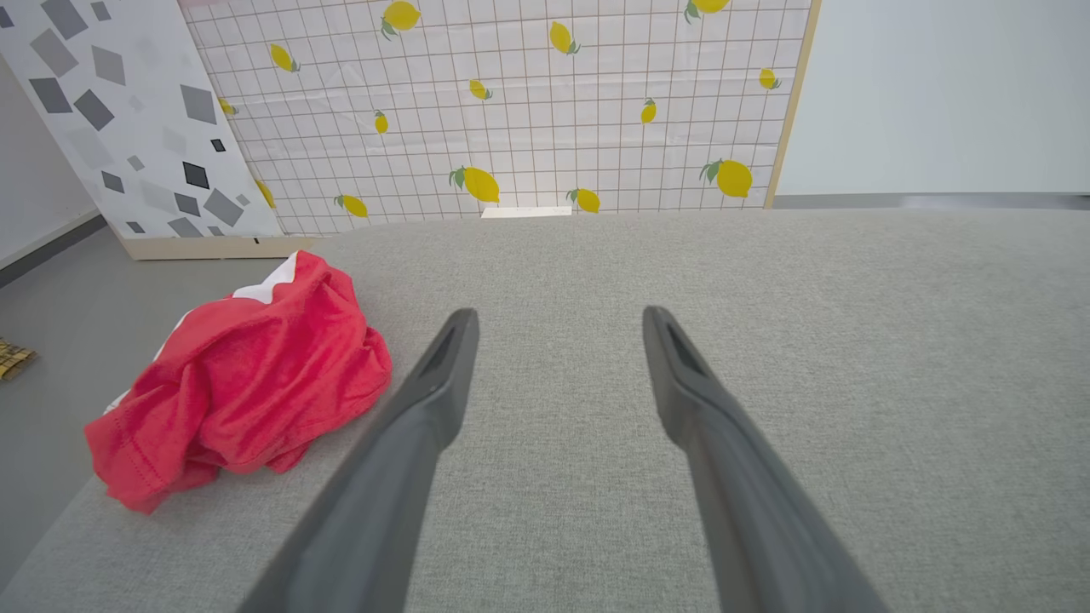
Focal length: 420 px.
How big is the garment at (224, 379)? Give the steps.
Real size ≈ 11.2 cm
Endpoints: (188, 313), (276, 471)
Size in pixels = √((276 − 188)² + (471 − 313)²) = 181 px
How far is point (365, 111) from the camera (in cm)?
90.6
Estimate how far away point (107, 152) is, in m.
1.008
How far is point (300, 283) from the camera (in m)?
0.282
